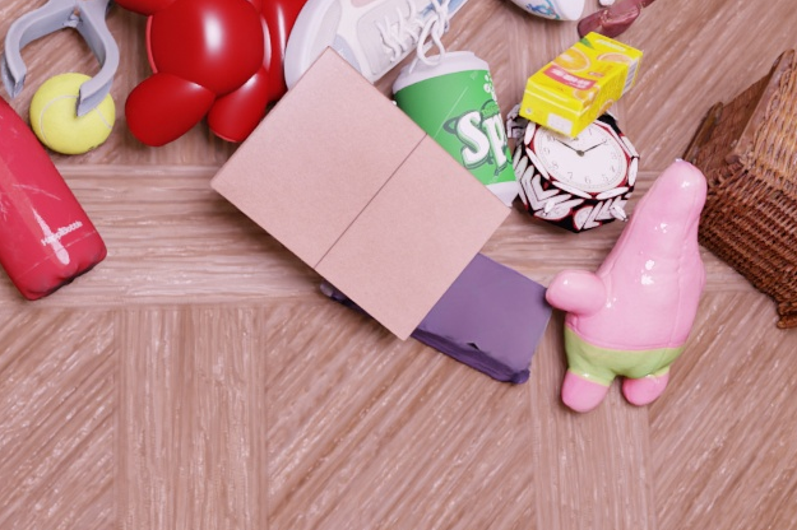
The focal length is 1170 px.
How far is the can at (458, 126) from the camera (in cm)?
102.8
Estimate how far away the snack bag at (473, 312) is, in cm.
101.2
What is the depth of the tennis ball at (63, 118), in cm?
93.9
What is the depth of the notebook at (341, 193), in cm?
93.8
